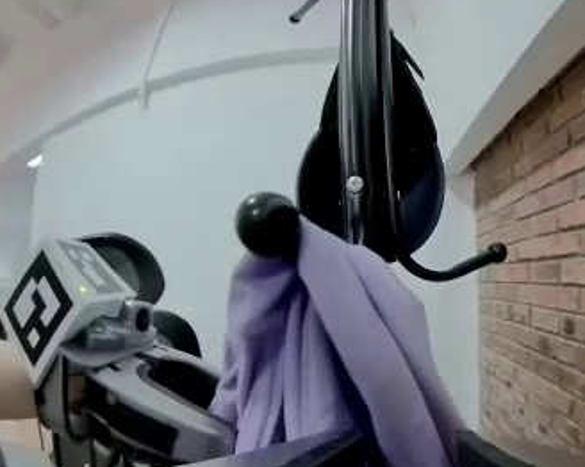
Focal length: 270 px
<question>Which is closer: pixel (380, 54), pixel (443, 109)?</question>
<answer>Pixel (380, 54)</answer>
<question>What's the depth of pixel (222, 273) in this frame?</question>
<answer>Approx. 126.8 centimeters</answer>
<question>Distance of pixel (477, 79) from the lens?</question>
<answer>Approx. 53.0 centimeters</answer>
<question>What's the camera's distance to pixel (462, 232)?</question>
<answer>Approx. 88.6 centimeters</answer>
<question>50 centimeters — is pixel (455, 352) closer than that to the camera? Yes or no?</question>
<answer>No</answer>
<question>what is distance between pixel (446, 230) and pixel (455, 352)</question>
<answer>Approx. 48.0 centimeters</answer>
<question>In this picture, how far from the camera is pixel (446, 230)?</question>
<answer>Approx. 91.2 centimeters</answer>
